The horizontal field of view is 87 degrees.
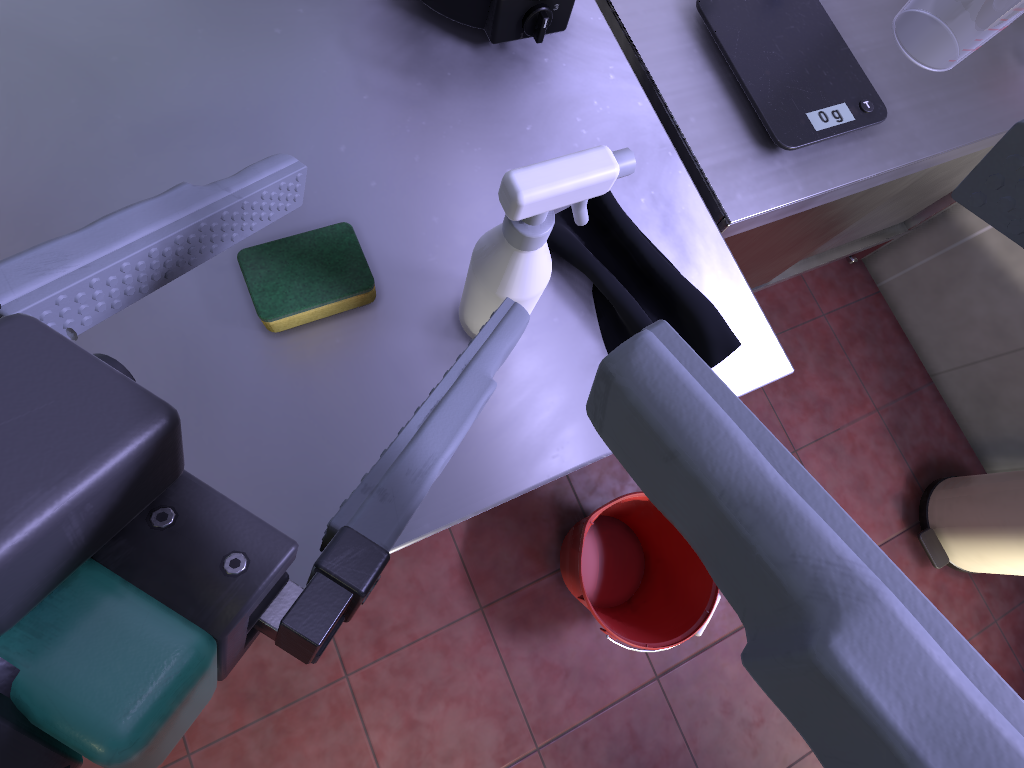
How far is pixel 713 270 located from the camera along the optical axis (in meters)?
0.555

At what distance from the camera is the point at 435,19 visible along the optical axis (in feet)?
1.874

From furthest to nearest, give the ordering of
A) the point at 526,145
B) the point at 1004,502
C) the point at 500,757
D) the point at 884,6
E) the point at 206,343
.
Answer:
the point at 1004,502 > the point at 500,757 > the point at 884,6 > the point at 526,145 > the point at 206,343

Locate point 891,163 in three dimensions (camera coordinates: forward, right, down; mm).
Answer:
(642, 448, -260)

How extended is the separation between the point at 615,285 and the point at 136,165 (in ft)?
1.411

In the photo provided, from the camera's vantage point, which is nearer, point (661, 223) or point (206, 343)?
point (206, 343)

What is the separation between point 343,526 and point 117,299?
0.291 feet

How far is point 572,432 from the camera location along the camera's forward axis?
48.1 centimetres

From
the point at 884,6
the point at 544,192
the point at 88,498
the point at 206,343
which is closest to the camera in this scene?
the point at 88,498

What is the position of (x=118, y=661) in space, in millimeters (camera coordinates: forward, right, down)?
(82, -59, 42)

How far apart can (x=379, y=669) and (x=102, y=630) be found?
1186 mm

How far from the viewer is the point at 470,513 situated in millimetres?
447

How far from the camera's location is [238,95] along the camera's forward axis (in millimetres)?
506

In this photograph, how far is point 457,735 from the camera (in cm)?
110.9

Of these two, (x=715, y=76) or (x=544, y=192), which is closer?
(x=544, y=192)

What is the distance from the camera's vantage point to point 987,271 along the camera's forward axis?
52.94 inches

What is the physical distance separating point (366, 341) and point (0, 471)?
40.3cm

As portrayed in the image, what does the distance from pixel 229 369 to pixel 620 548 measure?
1.035 m

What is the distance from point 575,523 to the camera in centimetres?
126.7

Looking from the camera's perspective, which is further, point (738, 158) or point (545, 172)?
point (738, 158)

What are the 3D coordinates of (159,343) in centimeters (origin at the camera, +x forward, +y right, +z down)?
(43.6, -28.3, -3.2)

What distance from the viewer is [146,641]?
0.084 metres

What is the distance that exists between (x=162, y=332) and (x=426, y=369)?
0.212 m
